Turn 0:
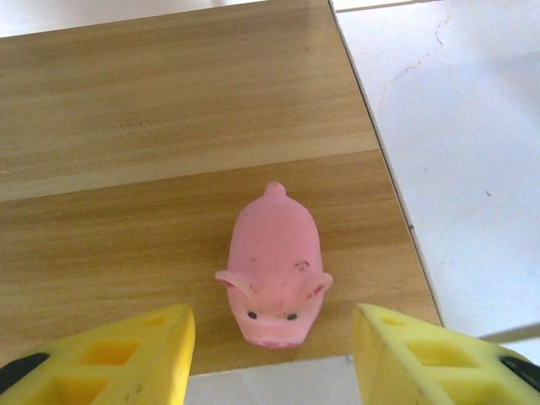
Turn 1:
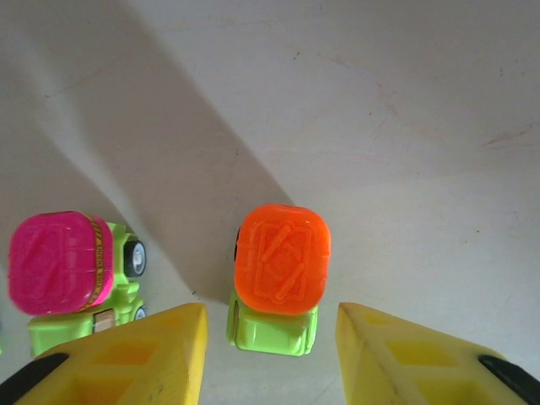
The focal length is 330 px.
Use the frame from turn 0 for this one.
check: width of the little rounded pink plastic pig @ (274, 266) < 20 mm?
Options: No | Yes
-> No
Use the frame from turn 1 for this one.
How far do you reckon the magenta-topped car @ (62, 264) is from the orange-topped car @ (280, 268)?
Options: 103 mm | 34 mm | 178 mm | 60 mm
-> 60 mm
